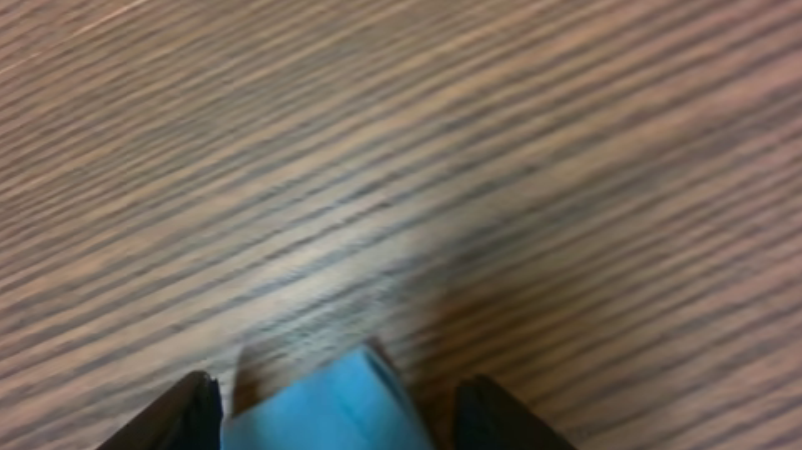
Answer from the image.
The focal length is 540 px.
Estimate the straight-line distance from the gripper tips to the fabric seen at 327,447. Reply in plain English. From the end effector fingertips to the fabric seen at 327,447 it is 1.6 cm.
